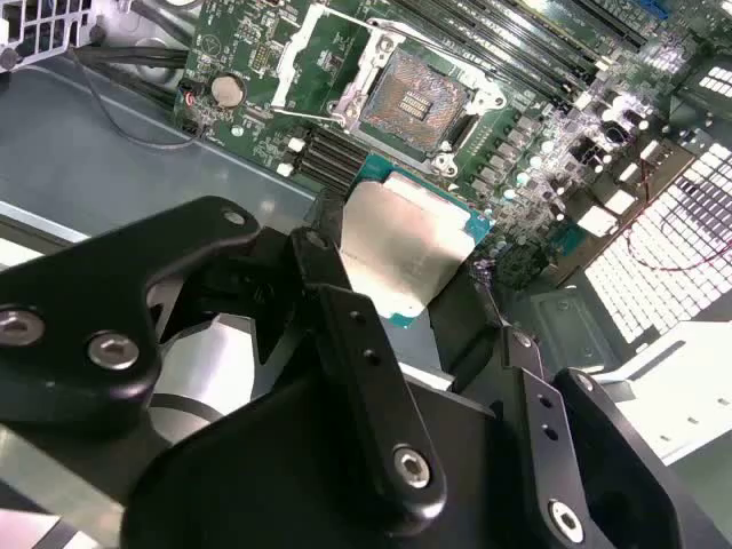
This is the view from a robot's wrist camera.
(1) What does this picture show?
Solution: A black robotic gripper holds a processor chip with a metal lid near an empty socket on a green motherboard inside a computer case.
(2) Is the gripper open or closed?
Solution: Closed around a chip
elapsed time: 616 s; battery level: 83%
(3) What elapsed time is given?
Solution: 616 s
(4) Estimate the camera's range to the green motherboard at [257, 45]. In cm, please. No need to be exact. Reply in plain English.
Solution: The depth is 28 cm.
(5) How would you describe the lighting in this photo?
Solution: Bright, with some overexposed areas
